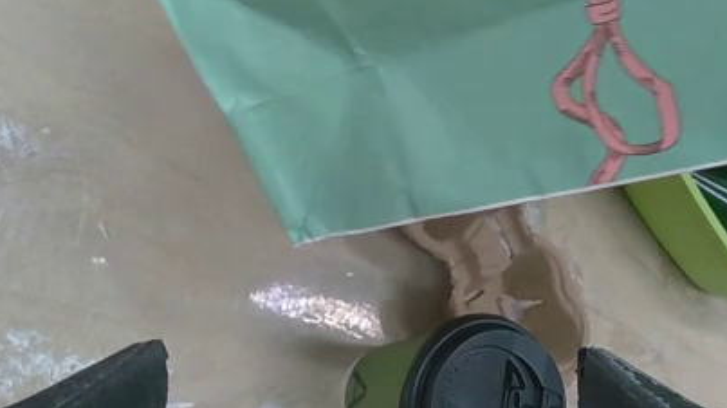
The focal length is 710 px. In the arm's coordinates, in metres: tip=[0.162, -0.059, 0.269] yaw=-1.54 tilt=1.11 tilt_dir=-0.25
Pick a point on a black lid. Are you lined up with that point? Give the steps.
Black lid: at (482, 399)
Where the gripper would land if it went straight down: (148, 376)
Gap right in the picture ≈ 0.136 m
Gap up in the picture ≈ -0.011 m
Picture right, in the arm's axes = (cos(yaw), sin(yaw)) = (cos(-1.54), sin(-1.54)) = (0.031, -1.000)
Picture up, in the arm's axes = (-sin(yaw), cos(yaw)) = (1.000, 0.031)
Move = gap right × picture right + gap up × picture up = 0.136 × (0.031, -1.000) + (-0.011) × (1.000, 0.031) = (-0.007, -0.136) m
Goal = tip + move = (0.162, -0.059) + (-0.007, -0.136) = (0.155, -0.195) m
Length of the move = √((-0.007)² + (-0.136)²) = 0.136 m
Lined up (within 0.02 m)? 0.136 ≥ 0.02, so no
